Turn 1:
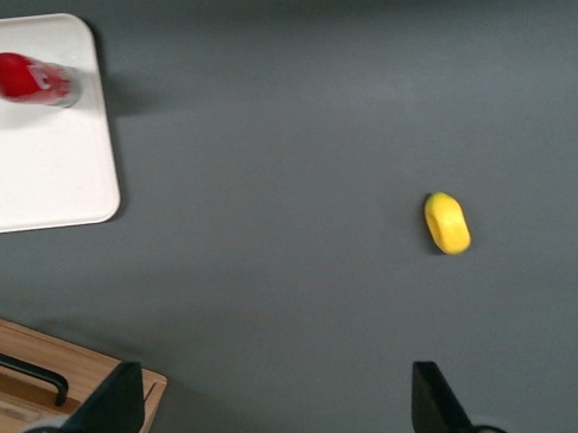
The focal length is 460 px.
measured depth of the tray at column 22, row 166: 24.0 inches.
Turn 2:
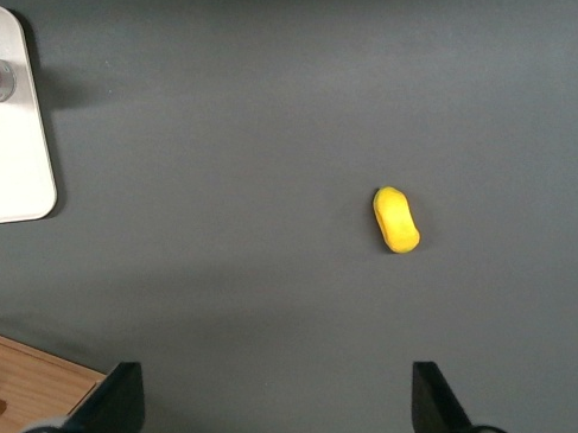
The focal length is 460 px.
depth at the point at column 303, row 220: 23.7 inches.
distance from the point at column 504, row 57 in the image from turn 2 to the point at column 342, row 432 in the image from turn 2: 21.8 inches.
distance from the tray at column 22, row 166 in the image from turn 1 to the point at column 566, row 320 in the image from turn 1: 31.5 inches.
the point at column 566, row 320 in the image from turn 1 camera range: 26.2 inches.
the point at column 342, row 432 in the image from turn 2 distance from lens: 25.9 inches.
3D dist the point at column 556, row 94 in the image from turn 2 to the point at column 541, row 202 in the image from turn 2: 5.4 inches.
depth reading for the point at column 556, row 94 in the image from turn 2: 22.0 inches.
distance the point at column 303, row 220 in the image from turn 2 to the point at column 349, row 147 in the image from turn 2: 4.4 inches.
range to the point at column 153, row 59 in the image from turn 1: 23.2 inches.
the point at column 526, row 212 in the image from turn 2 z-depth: 23.1 inches.
